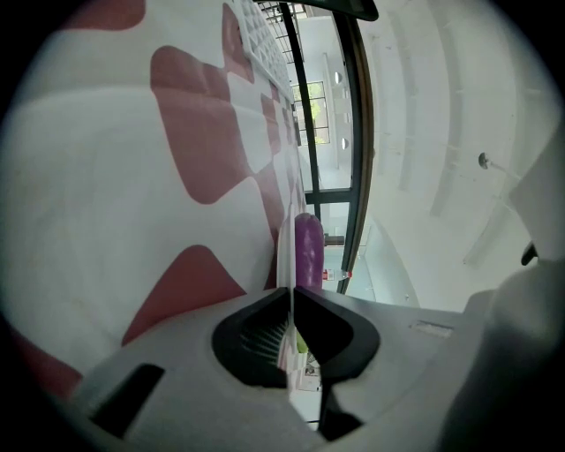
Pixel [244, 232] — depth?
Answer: Around 0.095 metres
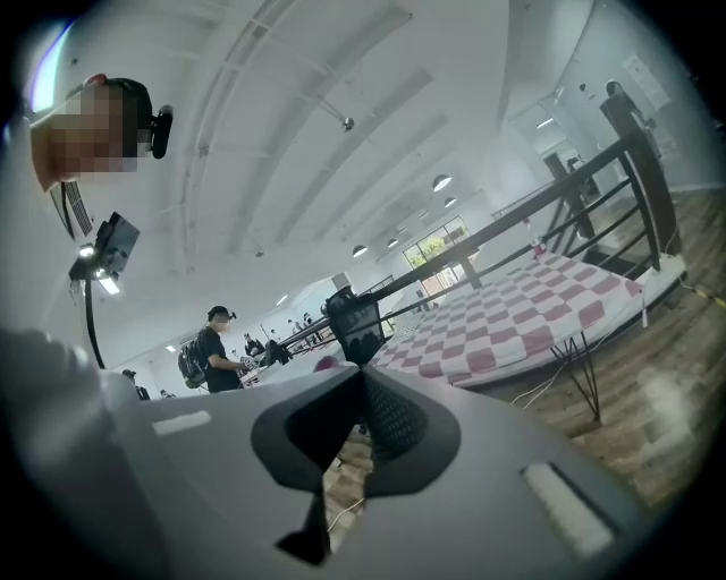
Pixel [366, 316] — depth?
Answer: Around 1.322 metres
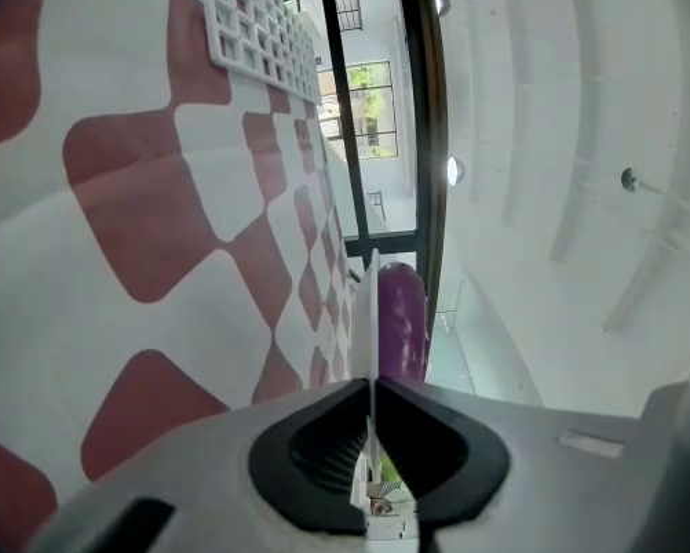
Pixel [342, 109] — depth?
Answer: Around 0.419 metres
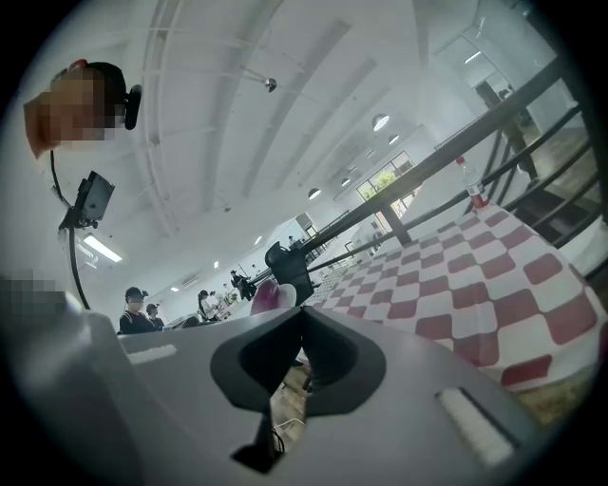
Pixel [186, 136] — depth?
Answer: Around 1.896 metres
